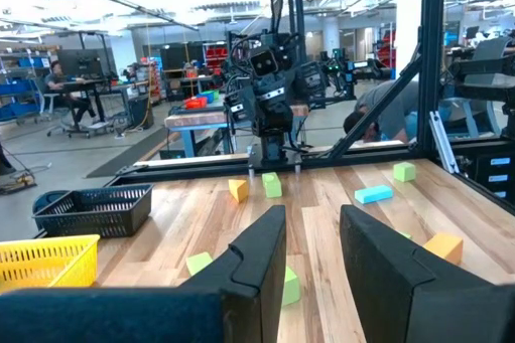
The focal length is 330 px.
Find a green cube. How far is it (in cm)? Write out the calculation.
Position in the image: (292, 289)
Opposite edges: (290, 303), (293, 272)
Size in pixels = √((293 - 290)² + (303 - 272)²) = 31 px
Real size ≈ 3.4 cm
Distance from the camera = focal length × real size / size in pixels = 330 × 3.4 / 31 = 36.2 cm
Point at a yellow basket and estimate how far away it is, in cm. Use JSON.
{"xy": [41, 263], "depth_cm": 42.0}
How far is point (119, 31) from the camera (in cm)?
461.1
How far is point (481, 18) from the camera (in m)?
3.990
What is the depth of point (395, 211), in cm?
53.8
